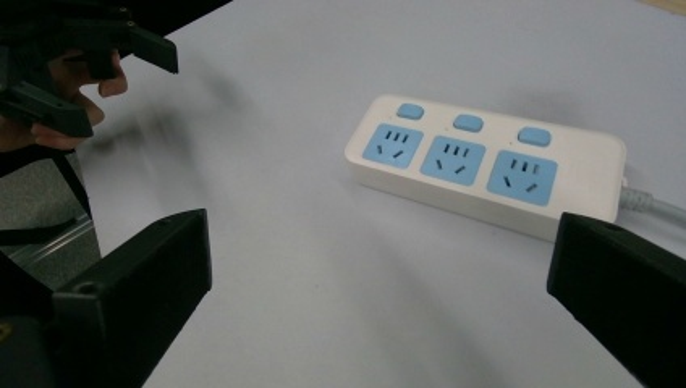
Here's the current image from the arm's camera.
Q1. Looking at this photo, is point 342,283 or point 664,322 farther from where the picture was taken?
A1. Point 342,283, by depth.

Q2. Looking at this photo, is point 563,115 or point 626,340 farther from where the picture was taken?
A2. Point 563,115, by depth.

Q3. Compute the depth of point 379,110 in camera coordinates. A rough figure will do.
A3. Close to 266 mm.

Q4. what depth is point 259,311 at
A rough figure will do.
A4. Roughly 233 mm from the viewpoint.

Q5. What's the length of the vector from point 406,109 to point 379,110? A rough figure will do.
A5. Somewhere around 21 mm.

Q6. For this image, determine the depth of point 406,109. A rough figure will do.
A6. Point 406,109 sits about 258 mm away.

